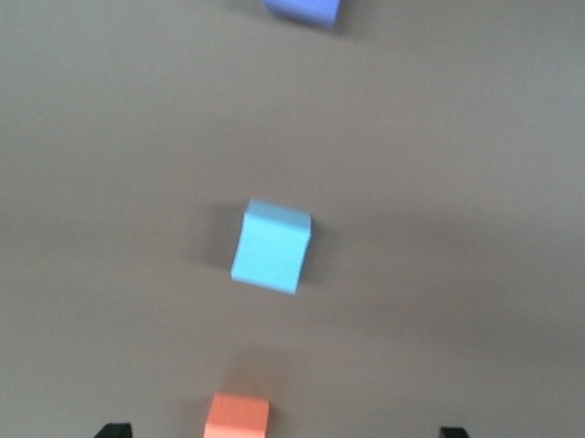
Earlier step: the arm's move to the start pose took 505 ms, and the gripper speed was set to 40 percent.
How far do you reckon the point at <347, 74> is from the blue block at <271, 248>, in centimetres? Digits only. 17.4
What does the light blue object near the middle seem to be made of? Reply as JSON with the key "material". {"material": "unclear, possibly painted wood or plastic"}
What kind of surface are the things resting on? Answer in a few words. A plain, flat grey-brown surface
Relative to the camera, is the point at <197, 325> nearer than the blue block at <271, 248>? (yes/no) No
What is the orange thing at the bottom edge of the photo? It looks like a small block, partly cut off by the edge of the photo.
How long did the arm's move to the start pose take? The move to the start pose took 505 ms.
